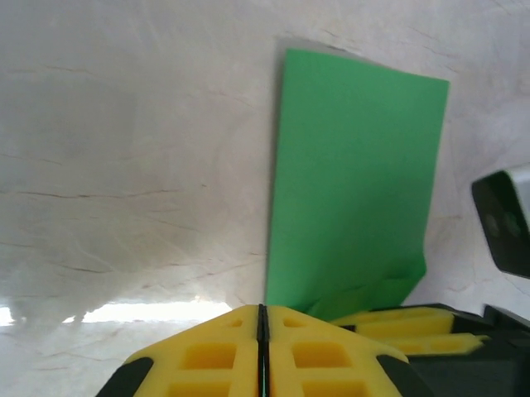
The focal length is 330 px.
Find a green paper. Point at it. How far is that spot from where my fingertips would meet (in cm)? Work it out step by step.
Where the fingertips would meet: pixel (263, 322), depth: about 9.3 cm
Green paper: pixel (361, 121), depth: about 13.7 cm
Ahead = object depth - fingertip depth = 13.7 - 9.3 = 4.4 cm
Right of the fingertips: about 4.2 cm
Down from the fingertips: about -6.8 cm
Straight-line distance = sqrt(ahead^2 + right^2 + down^2) = sqrt(4.4^2 + 4.2^2 + (-6.8)^2) = 9.1 cm
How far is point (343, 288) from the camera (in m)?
0.153
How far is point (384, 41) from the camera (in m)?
0.133
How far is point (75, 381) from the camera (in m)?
0.104
